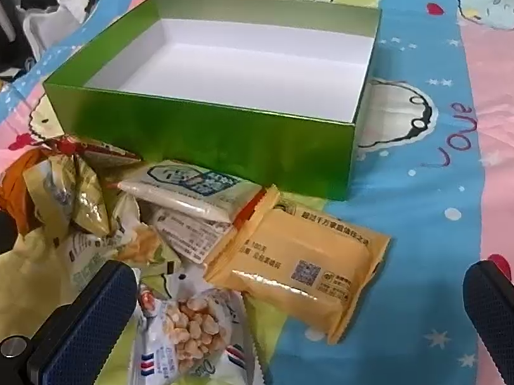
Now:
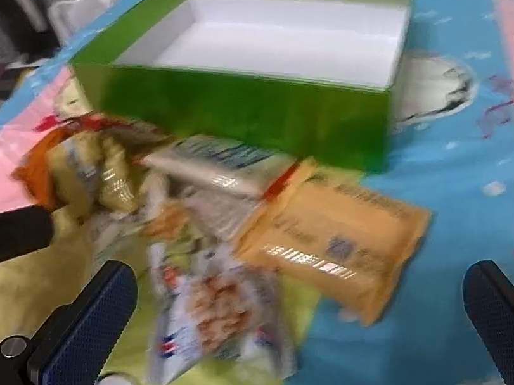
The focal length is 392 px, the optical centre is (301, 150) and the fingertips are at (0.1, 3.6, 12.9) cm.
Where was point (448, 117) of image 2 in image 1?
[410, 144]
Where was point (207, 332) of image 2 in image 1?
[183, 351]
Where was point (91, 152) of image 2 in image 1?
[67, 175]
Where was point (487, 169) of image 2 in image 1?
[447, 195]
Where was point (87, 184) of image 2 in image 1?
[63, 206]
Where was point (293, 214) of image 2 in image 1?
[261, 240]
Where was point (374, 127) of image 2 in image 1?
[337, 156]
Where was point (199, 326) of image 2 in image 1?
[176, 346]
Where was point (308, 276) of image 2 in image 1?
[276, 298]
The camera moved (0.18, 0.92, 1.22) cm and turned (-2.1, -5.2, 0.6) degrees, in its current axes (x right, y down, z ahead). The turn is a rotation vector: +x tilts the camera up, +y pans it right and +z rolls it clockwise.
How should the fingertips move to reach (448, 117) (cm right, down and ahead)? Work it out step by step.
In image 1: (410, 144)
Lens distortion: too large to triangulate
Depth by eye ≈ 30.3 cm
Right of the camera ≈ 12.0 cm
Down from the camera ≈ -2.7 cm
From the fingertips = (right, down, depth) − fingertips = (12.0, -2.7, 30.3) − (0.1, 3.6, 12.9) = (11.9, -6.3, 17.4) cm
If I closed now, would that point be between the fingertips? no
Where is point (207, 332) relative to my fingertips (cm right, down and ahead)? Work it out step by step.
In image 1: (183, 351)
Lens distortion: too large to triangulate
Depth by eye ≈ 15.8 cm
Right of the camera ≈ -4.2 cm
Down from the camera ≈ 8.1 cm
From the fingertips = (right, down, depth) − fingertips = (-4.2, 8.1, 15.8) − (0.1, 3.6, 12.9) = (-4.3, 4.5, 2.9) cm
If I closed now, would that point be between the fingertips? no
